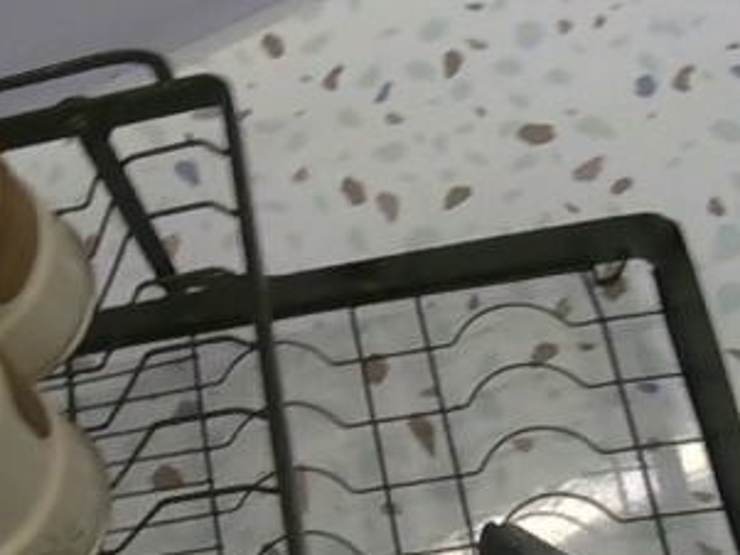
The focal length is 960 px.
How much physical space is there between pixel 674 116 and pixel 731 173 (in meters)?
0.047

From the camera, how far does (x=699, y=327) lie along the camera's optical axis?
19.02 inches

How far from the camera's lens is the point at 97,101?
0.323m

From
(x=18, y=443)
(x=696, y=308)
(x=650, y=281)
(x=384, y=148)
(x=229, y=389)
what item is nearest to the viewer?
(x=18, y=443)

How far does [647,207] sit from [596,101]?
75 mm

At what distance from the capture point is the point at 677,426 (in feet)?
1.703

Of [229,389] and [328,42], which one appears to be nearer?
[229,389]

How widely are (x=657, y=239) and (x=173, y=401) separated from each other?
0.265m

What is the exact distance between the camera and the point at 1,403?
0.799 feet

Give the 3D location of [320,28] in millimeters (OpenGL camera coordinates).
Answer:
(-34, 158, -635)

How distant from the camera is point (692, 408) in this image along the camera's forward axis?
524 millimetres

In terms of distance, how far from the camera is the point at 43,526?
0.873 feet

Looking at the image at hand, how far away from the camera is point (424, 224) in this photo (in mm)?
574

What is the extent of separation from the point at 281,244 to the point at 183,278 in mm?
127

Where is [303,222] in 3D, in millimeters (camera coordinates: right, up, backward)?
(-41, 32, -578)

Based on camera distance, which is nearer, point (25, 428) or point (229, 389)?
point (25, 428)

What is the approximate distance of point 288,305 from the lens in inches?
20.26
